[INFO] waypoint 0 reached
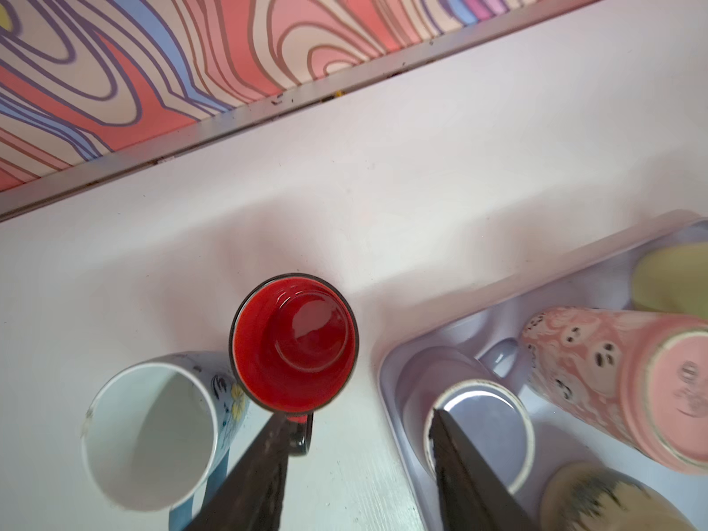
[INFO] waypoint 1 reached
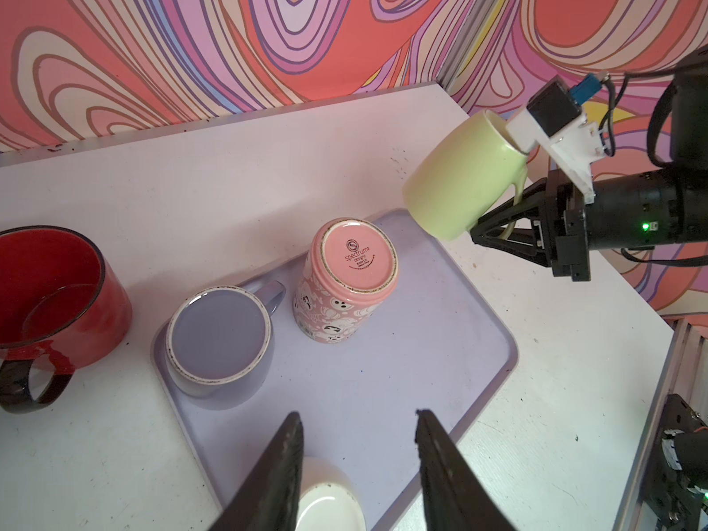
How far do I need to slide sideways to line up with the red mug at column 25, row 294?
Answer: 282 mm left
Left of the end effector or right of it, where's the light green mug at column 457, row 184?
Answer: right
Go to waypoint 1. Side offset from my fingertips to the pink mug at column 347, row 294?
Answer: 8 mm left
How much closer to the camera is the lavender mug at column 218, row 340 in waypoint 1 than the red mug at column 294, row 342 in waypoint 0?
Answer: 54 mm
